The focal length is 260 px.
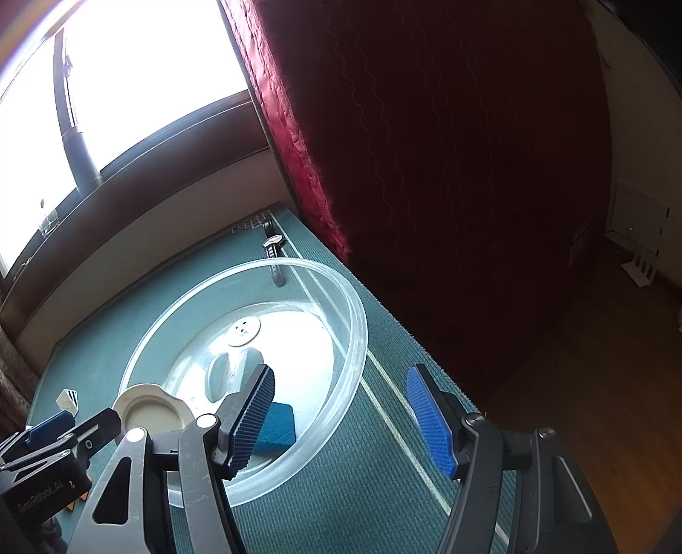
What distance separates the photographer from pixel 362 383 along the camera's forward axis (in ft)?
0.544

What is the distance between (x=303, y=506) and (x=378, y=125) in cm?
35.1

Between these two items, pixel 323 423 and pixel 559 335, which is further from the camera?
pixel 559 335

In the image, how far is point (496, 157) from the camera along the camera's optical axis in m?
0.319

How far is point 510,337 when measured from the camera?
605 mm

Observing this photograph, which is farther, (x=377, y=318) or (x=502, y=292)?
(x=502, y=292)

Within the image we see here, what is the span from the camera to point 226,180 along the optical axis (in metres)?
0.453

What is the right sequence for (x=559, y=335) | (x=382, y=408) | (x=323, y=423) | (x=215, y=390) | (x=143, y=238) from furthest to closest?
1. (x=559, y=335)
2. (x=143, y=238)
3. (x=215, y=390)
4. (x=382, y=408)
5. (x=323, y=423)

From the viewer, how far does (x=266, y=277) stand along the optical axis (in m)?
0.272

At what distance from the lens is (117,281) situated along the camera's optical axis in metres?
0.437

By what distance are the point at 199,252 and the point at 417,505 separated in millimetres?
501

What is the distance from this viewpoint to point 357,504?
10.7 cm

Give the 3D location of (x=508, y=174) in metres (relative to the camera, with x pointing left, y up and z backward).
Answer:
(-0.280, 0.212, -0.342)

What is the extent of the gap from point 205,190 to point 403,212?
1.285 ft

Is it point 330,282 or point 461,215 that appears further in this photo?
point 461,215

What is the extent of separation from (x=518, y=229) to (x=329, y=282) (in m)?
0.425

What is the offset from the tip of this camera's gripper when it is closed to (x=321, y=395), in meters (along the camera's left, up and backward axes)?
(0.015, -0.027, -0.037)

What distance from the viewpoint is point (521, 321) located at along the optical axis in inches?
23.16

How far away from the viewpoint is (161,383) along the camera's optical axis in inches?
8.04

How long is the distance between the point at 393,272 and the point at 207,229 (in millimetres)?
397

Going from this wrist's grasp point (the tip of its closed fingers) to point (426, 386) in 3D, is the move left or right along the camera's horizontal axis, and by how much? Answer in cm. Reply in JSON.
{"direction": "right", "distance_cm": 3.2}

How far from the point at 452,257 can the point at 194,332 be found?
368mm

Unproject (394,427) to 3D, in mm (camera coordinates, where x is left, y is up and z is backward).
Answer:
(-30, -74, -137)

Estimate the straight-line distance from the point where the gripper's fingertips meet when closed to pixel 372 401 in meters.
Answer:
0.040

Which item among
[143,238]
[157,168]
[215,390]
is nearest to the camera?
[215,390]

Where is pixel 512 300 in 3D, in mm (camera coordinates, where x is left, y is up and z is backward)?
(-395, -1, -518)

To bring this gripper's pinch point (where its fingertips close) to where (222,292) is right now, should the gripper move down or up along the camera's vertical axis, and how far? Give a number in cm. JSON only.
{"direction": "up", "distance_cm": 4.5}
